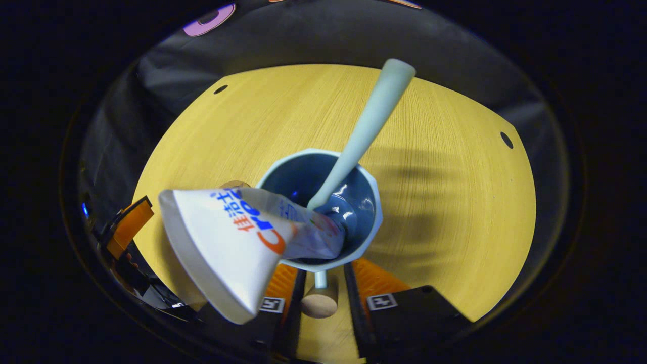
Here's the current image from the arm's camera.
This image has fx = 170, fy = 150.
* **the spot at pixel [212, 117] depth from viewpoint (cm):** 28.1
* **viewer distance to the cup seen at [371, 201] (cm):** 9.7
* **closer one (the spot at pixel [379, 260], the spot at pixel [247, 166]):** spot at pixel [379, 260]
